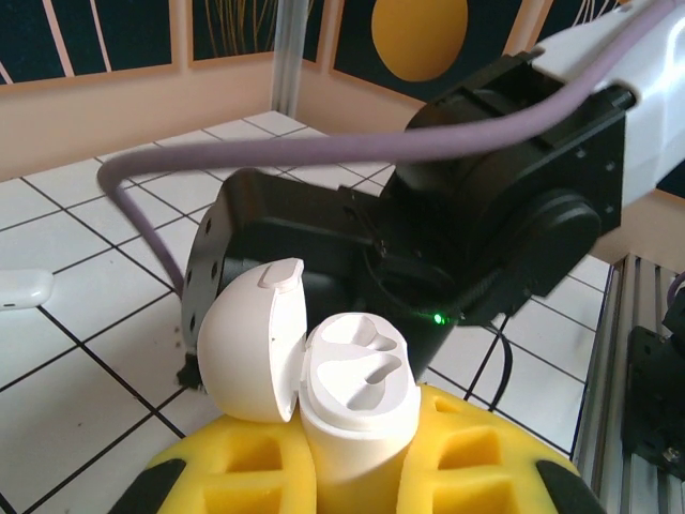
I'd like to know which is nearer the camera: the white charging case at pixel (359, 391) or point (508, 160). the white charging case at pixel (359, 391)
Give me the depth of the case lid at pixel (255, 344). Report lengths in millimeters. about 65 mm
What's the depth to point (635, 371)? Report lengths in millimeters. about 461 mm
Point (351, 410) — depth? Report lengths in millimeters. about 68 mm
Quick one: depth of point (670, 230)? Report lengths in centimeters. about 65.3 cm
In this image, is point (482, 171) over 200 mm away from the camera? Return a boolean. false
